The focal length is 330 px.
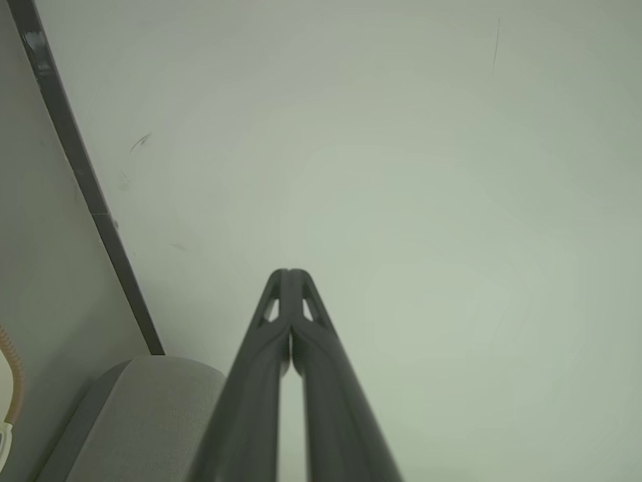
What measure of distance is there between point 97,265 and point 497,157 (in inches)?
38.94

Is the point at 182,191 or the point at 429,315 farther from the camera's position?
the point at 429,315

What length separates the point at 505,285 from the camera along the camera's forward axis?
0.892 meters

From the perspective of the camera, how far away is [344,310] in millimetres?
928

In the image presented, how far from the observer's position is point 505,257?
84.4 centimetres

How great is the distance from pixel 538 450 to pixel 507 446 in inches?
5.25

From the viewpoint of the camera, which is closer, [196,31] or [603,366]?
[196,31]

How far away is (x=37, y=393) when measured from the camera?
0.609 metres

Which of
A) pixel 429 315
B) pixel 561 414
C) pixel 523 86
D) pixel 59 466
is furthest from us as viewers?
pixel 561 414

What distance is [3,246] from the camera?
0.528 meters

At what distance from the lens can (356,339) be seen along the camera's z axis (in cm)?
98.9

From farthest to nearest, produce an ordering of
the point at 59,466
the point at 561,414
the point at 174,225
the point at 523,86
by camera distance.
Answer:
the point at 561,414 → the point at 174,225 → the point at 523,86 → the point at 59,466

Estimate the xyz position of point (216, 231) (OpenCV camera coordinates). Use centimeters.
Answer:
(-25.7, -2.3, 79.0)

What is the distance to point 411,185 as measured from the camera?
0.745 metres

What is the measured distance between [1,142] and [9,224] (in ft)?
0.488

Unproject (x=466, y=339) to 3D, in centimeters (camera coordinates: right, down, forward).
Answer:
(42.6, 28.8, 99.4)

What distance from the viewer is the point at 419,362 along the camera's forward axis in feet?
3.438

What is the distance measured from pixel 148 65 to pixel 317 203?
17.55 inches

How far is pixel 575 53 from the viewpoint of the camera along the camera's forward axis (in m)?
0.615

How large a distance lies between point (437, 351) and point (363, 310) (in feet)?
0.953

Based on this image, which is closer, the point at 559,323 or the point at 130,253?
the point at 130,253

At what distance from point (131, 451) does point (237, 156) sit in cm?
59.4

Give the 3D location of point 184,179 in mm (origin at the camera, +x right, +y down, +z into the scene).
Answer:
(-309, -141, 718)
